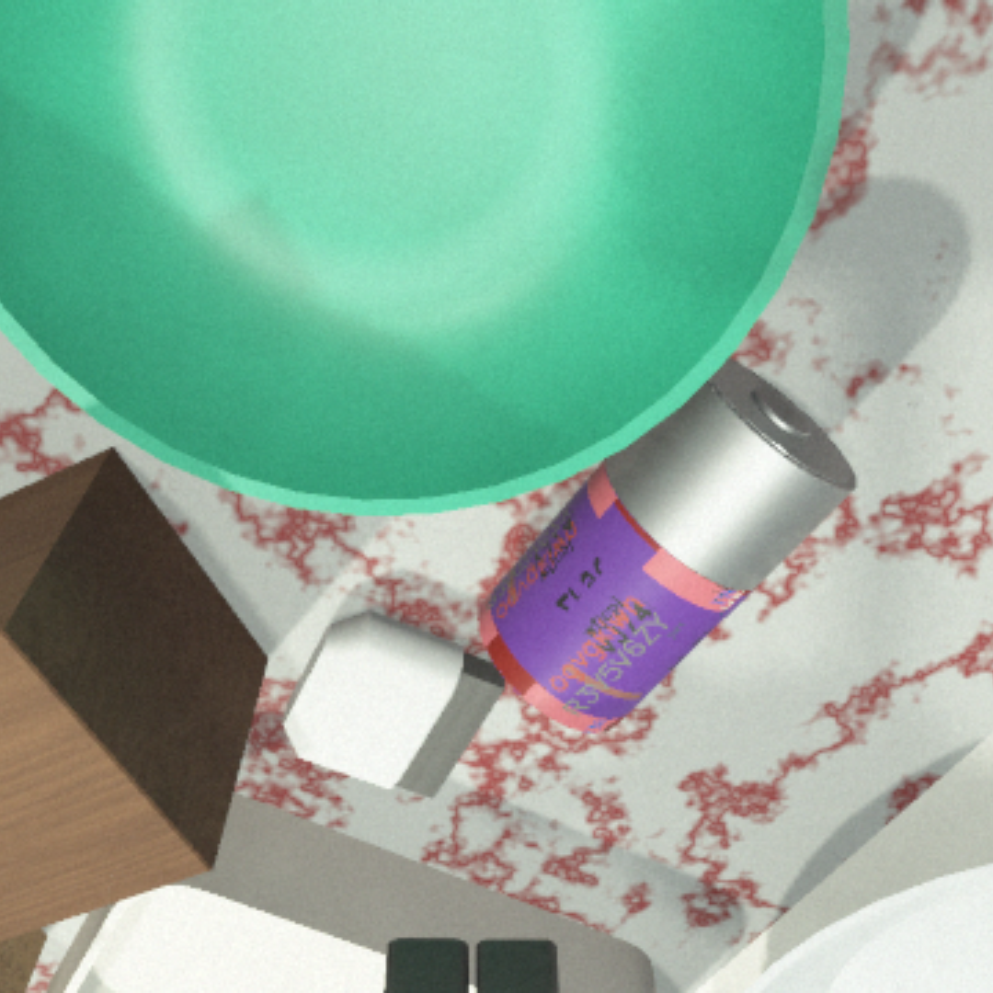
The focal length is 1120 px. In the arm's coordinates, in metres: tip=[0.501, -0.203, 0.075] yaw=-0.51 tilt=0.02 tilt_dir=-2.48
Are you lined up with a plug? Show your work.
Plug: pixel (390, 701)
Going straight down, the gripper lands at: (478, 516)
Error right in the picture ~ -0.016 m
Error up in the picture ~ -0.034 m
Picture right, in the arm's axes = (cos(yaw), sin(yaw)) = (cos(-0.51), sin(-0.51)) = (0.873, -0.488)
Picture up, in the arm's axes = (-sin(yaw), cos(yaw)) = (0.488, 0.873)
Move = error right * picture right + error up * picture up = -0.016 * (0.873, -0.488) + (-0.034) * (0.488, 0.873) = (-0.031, -0.022) m
Goal = tip + move = (0.501, -0.203) + (-0.031, -0.022) = (0.470, -0.225) m
Distance to move = sqrt((-0.031)**2 + (-0.022)**2) = 0.038 m
Lined up (within 0.02 m)? 0.038 >= 0.02, so no
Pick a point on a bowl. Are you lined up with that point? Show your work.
Bowl: pixel (368, 219)
Going straight down, the gripper lands at: (478, 516)
Error right in the picture ~ -0.017 m
Error up in the picture ~ 0.058 m
Picture right, in the arm's axes = (cos(yaw), sin(yaw)) = (cos(-0.51), sin(-0.51)) = (0.873, -0.488)
Picture up, in the arm's axes = (-sin(yaw), cos(yaw)) = (0.488, 0.873)
Move = error right * picture right + error up * picture up = -0.017 * (0.873, -0.488) + 0.058 * (0.488, 0.873) = (0.013, 0.059) m
Goal = tip + move = (0.501, -0.203) + (0.013, 0.059) = (0.514, -0.144) m
Distance to move = sqrt(0.013**2 + 0.059**2) = 0.060 m
Lined up (within 0.02 m)? 0.060 >= 0.02, so no
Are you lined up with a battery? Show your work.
Battery: pixel (660, 550)
Going straight down, the gripper lands at: (478, 516)
Error right in the picture ~ 0.029 m
Error up in the picture ~ 0.014 m (measured in the arm's xy plane; from this camera angle, the point appears below the landing spot)
Picture right, in the arm's axes = (cos(yaw), sin(yaw)) = (cos(-0.51), sin(-0.51)) = (0.873, -0.488)
Picture up, in the arm's axes = (-sin(yaw), cos(yaw)) = (0.488, 0.873)
Move = error right * picture right + error up * picture up = 0.029 * (0.873, -0.488) + 0.014 * (0.488, 0.873) = (0.032, -0.002) m
Goal = tip + move = (0.501, -0.203) + (0.032, -0.002) = (0.533, -0.205) m
Distance to move = sqrt(0.032**2 + (-0.002)**2) = 0.032 m
Lined up (within 0.02 m)? 0.032 >= 0.02, so no
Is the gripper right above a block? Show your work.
Block: pixel (15, 713)
Going straight down, the gripper lands at: (478, 516)
Error right in the picture ~ -0.067 m
Error up in the picture ~ 0.000 m
Picture right, in the arm's axes = (cos(yaw), sin(yaw)) = (cos(-0.51), sin(-0.51)) = (0.873, -0.488)
Picture up, in the arm's axes = (-sin(yaw), cos(yaw)) = (0.488, 0.873)
Move = error right * picture right + error up * picture up = -0.067 * (0.873, -0.488) + 0.000 * (0.488, 0.873) = (-0.058, 0.033) m
Goal = tip + move = (0.501, -0.203) + (-0.058, 0.033) = (0.443, -0.170) m
Distance to move = sqrt((-0.058)**2 + 0.033**2) = 0.067 m
Lined up (within 0.02 m)? 0.067 >= 0.02, so no
